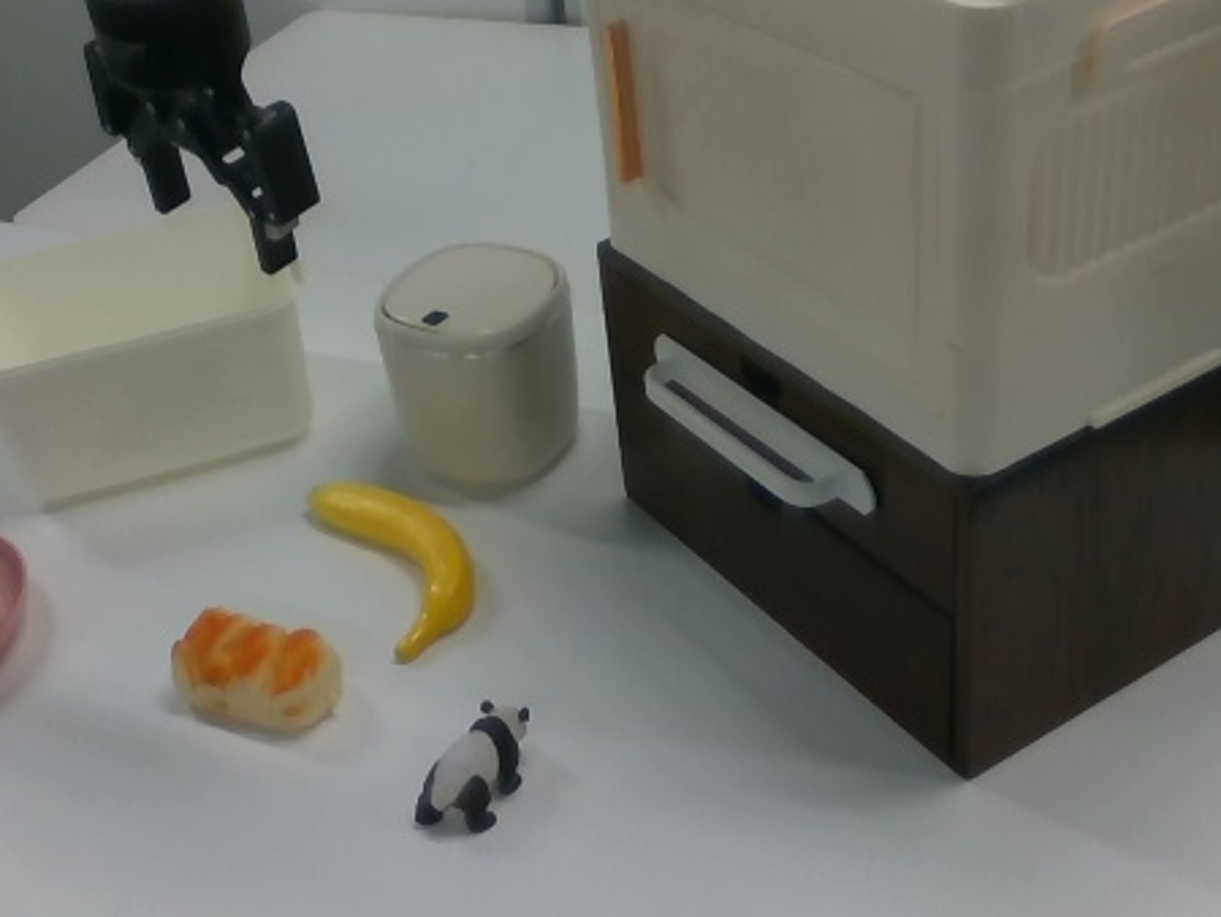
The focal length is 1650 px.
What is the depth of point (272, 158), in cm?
81.8
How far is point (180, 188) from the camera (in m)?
0.935
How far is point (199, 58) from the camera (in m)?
0.801
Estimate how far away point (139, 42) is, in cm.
79.0
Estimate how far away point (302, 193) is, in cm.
84.3
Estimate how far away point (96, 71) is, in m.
0.885
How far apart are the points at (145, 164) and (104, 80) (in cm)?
5.2
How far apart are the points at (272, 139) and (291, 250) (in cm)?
8.0
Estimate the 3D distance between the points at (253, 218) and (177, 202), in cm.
10.2
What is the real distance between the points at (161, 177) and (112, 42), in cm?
13.1
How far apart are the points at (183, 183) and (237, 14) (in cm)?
14.9
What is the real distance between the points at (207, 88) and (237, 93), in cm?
1.9
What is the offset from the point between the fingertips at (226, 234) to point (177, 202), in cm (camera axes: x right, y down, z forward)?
-3.2, -2.1, 2.3
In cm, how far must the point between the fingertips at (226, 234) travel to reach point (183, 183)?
4.6
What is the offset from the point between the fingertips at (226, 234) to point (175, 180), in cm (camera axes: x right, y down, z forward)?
-3.2, -3.2, 1.5
